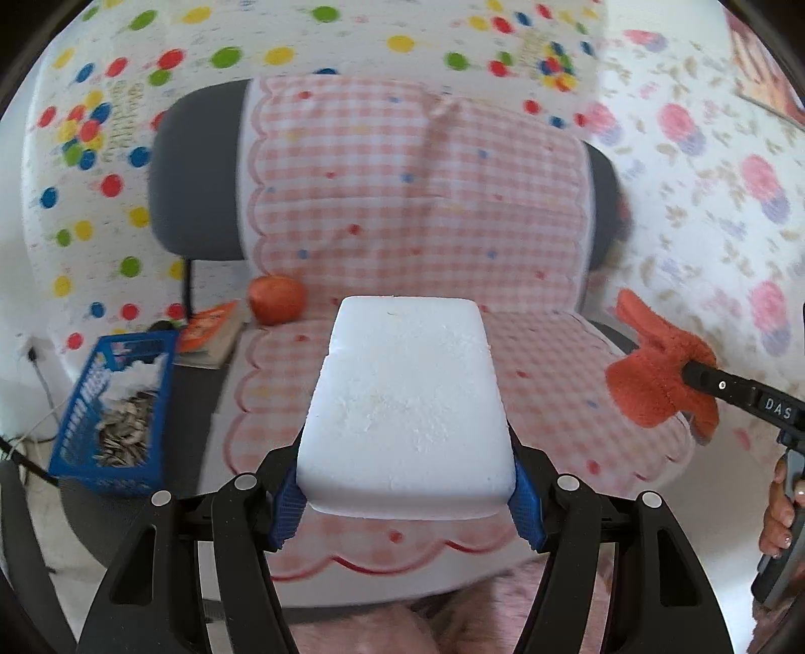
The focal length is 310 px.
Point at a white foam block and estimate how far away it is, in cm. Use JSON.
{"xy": [406, 432], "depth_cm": 9.1}
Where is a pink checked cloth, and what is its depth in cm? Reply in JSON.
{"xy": [373, 187], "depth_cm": 36.0}
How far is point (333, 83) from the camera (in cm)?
30.4
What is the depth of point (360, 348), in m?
0.120
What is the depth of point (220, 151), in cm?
29.6
